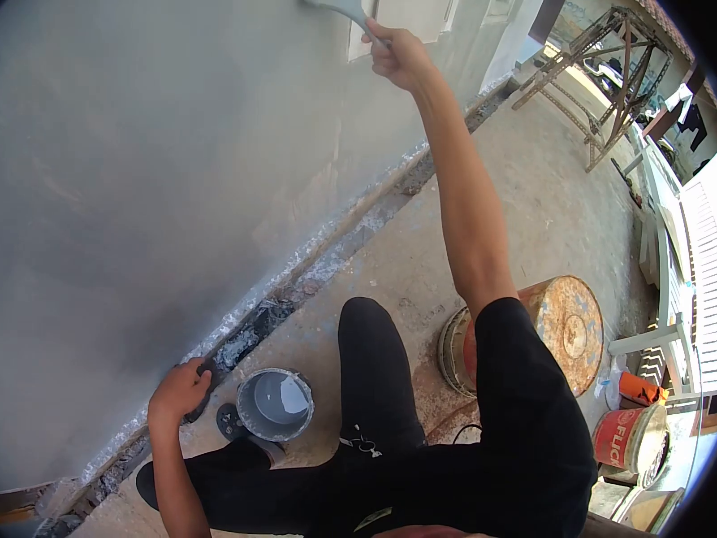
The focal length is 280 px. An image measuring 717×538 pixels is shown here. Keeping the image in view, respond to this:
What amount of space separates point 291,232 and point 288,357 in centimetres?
37.7

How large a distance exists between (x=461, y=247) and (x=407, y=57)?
24.4 cm

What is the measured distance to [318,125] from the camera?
51.2 centimetres

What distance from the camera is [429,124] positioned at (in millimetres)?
293

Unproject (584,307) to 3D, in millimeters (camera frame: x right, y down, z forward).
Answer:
(504, 81, 447)

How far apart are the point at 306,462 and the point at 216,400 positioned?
34.2 cm

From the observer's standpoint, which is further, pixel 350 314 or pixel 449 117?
pixel 350 314

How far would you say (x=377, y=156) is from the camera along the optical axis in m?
0.916

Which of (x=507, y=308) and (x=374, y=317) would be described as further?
(x=374, y=317)

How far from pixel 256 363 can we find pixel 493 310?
2.333 feet

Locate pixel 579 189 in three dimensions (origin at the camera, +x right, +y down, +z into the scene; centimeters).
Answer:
(138.2, -48.1, 122.6)

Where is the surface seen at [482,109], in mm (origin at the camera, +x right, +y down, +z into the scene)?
(887, -1084, 1525)

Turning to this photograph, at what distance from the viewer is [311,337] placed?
81.1 centimetres

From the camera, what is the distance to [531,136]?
129.3 cm

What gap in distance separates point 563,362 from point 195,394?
64.2 cm

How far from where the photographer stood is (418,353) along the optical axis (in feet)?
2.720

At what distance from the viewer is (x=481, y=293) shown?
0.273 meters

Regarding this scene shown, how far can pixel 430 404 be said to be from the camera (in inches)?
30.90

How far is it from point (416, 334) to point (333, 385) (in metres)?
0.302

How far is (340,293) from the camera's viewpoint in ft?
2.829

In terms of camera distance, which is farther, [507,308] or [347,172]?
[347,172]
